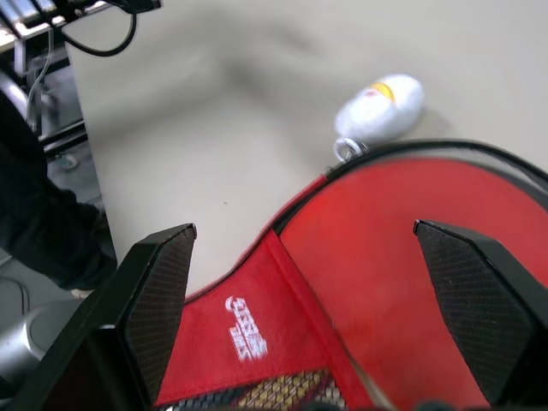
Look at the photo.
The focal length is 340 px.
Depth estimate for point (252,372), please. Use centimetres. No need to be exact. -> In camera coordinates, point (252,372) has a depth of 17 cm.
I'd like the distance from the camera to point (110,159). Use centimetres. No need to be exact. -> The depth of point (110,159) is 31 cm.
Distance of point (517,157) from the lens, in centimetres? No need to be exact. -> The camera is separated from point (517,157) by 21 cm.
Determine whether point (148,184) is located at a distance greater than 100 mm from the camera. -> Yes.
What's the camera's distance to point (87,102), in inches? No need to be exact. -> The depth of point (87,102) is 14 in.
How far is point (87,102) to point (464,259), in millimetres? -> Straight-line distance, point (87,102) to point (464,259): 396 mm.
